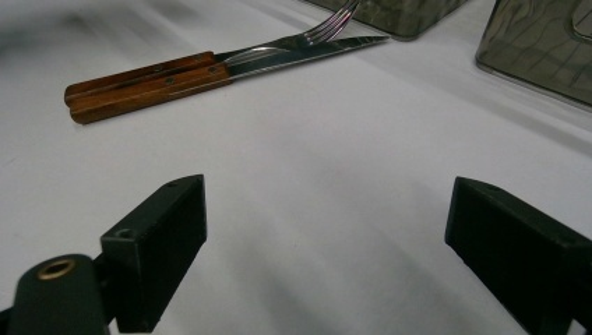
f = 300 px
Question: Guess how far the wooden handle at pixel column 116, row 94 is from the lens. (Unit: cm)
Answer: The depth is 18.6 cm.

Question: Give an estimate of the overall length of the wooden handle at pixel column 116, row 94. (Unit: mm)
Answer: Estimated 97 mm.

